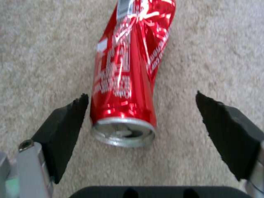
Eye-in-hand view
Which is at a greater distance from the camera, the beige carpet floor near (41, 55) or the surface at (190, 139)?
The beige carpet floor near (41, 55)
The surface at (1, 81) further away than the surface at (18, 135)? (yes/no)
Yes
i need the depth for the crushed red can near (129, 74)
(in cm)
10.0 cm
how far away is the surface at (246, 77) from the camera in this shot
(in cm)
14.9 cm
